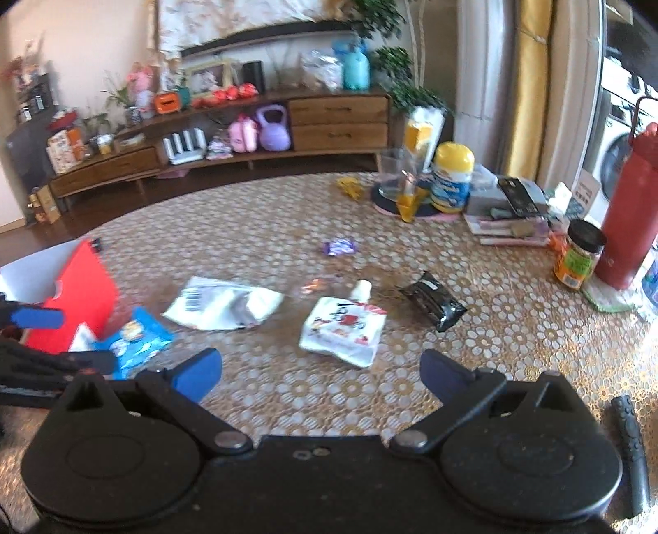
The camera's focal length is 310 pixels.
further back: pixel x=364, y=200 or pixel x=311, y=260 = pixel x=364, y=200
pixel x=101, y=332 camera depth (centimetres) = 33.4
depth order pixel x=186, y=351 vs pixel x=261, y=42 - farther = pixel x=261, y=42
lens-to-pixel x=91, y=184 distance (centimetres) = 166.9
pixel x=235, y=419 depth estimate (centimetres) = 25.7
